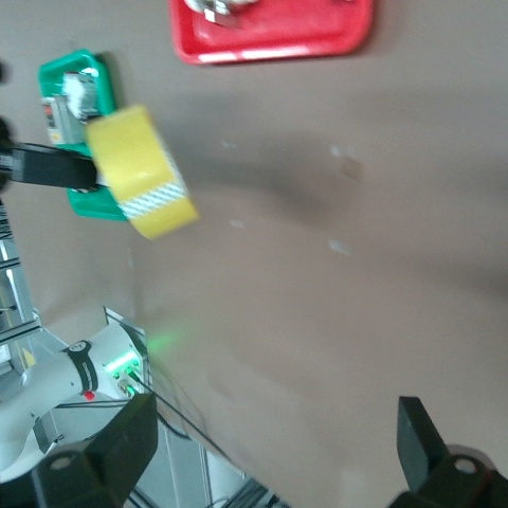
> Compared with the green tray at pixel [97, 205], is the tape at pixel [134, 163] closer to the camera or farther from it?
closer
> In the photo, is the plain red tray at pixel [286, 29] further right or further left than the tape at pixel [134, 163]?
right
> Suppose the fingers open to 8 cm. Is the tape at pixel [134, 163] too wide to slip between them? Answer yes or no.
No.
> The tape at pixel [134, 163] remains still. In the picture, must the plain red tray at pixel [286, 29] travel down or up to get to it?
down
